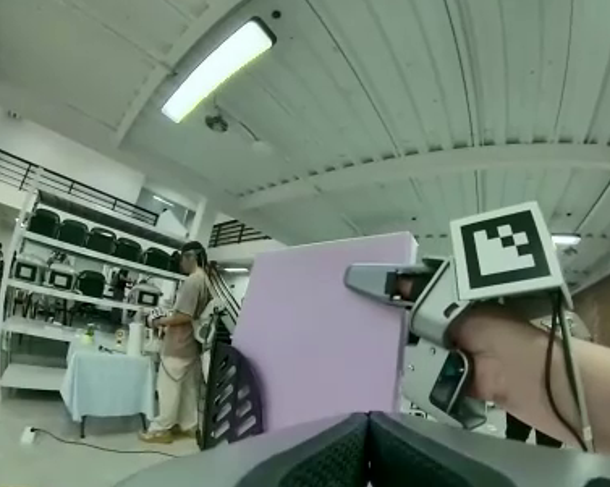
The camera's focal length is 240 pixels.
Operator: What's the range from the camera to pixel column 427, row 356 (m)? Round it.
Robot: It's 0.15 meters away.
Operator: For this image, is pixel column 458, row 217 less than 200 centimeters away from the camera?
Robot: No
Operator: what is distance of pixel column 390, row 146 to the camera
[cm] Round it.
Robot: Estimated at 229 centimeters.
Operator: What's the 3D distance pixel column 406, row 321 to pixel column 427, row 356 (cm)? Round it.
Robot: My estimate is 5 centimeters.
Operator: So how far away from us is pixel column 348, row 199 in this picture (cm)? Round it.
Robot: Estimated at 340 centimeters.
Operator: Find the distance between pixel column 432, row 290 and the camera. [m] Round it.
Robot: Approximately 0.15 meters.
